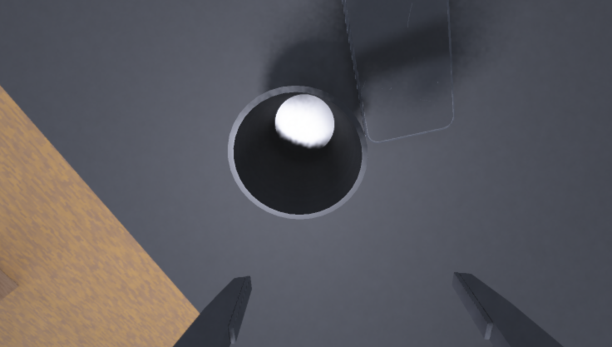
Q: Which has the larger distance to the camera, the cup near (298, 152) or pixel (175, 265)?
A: pixel (175, 265)
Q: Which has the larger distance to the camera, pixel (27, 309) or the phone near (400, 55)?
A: pixel (27, 309)
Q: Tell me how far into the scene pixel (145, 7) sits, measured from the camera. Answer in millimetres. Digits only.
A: 216
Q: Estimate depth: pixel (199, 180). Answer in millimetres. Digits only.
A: 262
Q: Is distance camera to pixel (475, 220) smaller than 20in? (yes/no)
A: yes
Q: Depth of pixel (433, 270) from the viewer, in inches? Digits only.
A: 11.3
